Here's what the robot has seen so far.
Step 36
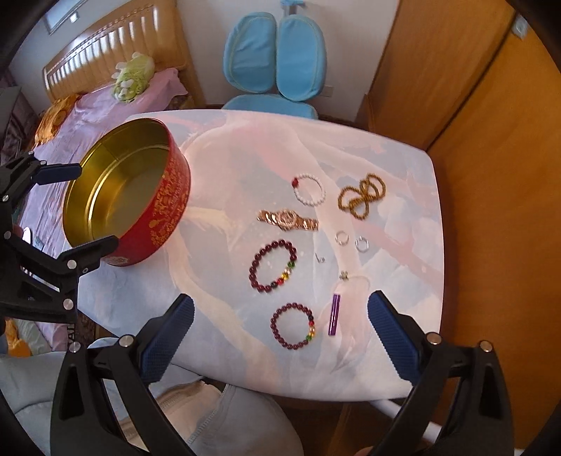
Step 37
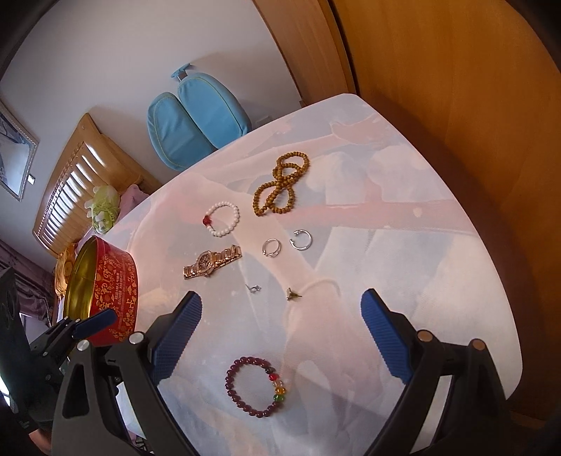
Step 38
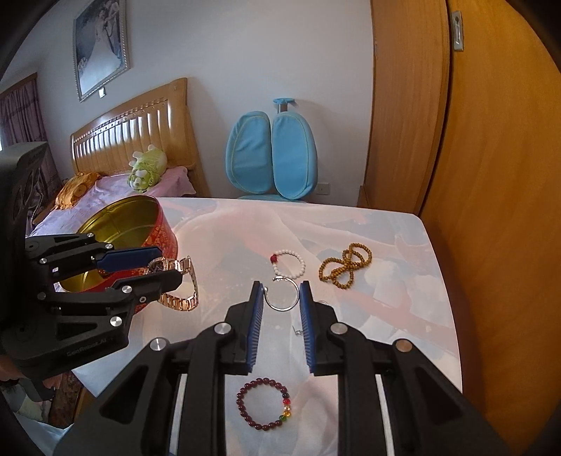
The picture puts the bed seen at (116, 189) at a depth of 115.4 cm.
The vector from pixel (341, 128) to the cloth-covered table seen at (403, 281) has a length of 101.3 cm.
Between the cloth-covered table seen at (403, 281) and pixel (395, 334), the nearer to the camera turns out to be pixel (395, 334).
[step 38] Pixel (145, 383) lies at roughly 4.6 cm from the camera.
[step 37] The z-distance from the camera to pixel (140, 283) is 29.7 cm.
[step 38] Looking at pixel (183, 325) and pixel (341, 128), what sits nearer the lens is pixel (183, 325).
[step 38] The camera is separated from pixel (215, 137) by 121.1 cm.
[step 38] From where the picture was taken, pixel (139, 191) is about 104.4 cm away.
